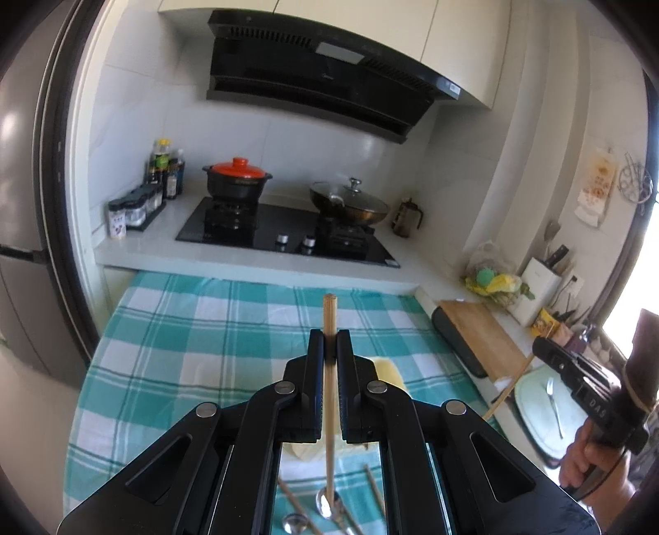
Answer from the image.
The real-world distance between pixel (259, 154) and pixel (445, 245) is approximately 0.900 m.
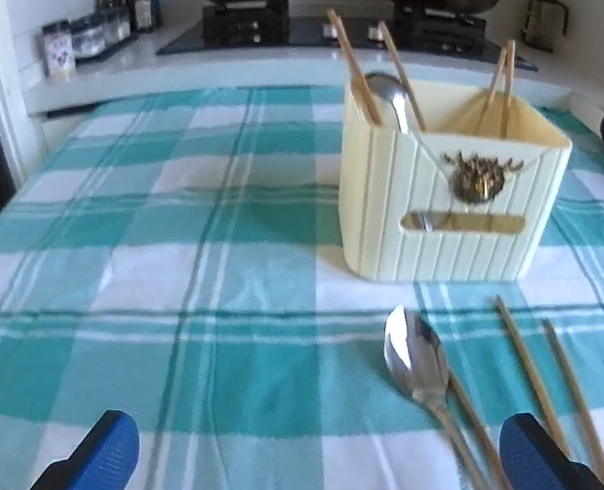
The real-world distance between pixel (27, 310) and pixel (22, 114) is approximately 0.558 m.
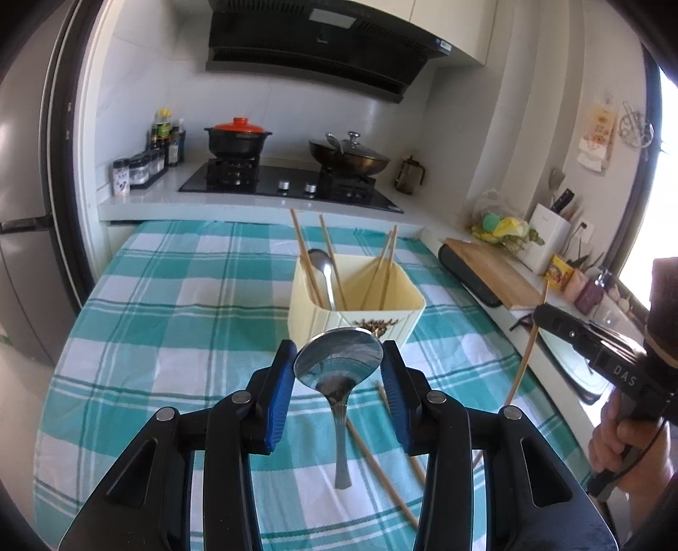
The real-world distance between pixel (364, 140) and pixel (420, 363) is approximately 1.114 m.
